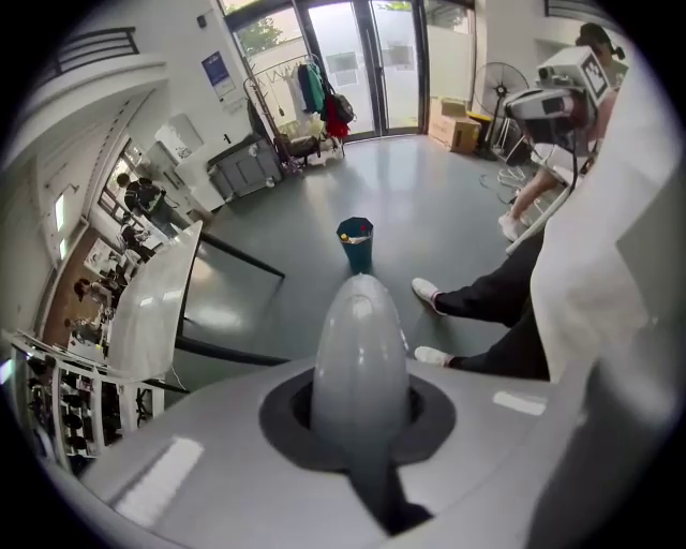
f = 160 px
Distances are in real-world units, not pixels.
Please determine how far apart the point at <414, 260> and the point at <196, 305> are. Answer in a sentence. As the crow flies, the point at <414, 260> to the point at <196, 305> is 2.04 m.
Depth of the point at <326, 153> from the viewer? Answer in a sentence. Along the camera's viewing axis, the point at <326, 153> is 2.28 m out.
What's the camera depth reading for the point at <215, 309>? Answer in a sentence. The camera's distance to the point at <215, 309> comes out to 1.21 m.
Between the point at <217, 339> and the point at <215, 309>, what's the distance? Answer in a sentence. The actual distance between the point at <217, 339> and the point at <215, 309> is close to 0.29 m.
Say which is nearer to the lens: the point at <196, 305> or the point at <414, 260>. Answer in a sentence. The nearer to the camera, of the point at <196, 305> and the point at <414, 260>, is the point at <414, 260>.
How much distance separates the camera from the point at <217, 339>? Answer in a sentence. Looking through the camera, the point at <217, 339> is about 1.06 m away.
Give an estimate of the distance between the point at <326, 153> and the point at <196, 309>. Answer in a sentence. The 3D distance between the point at <326, 153> and the point at <196, 309> comes to 2.78 m.
